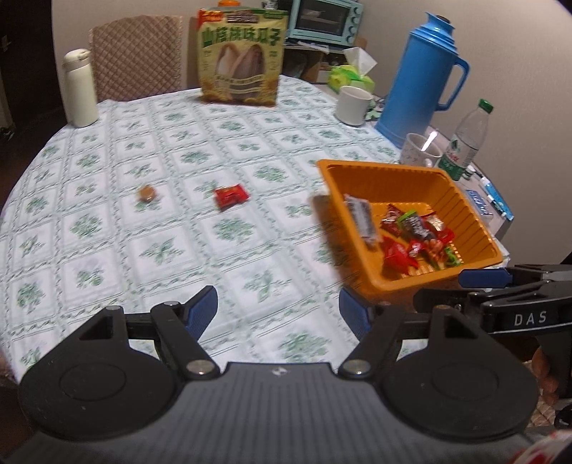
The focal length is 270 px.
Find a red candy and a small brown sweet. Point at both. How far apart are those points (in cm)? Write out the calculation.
Red candy: pixel (231, 195), depth ≈ 36.8 cm
Small brown sweet: pixel (147, 193), depth ≈ 35.0 cm
Gap across the image ≈ 12.3 cm
Depth gap = 36.8 − 35.0 = 1.8 cm
Straight-line distance = √(gap across the image² + depth gap²) = √(12.3² + 1.8²) = 12.4 cm
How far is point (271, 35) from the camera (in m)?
0.47
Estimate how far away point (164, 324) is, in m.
0.08
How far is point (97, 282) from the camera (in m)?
0.26
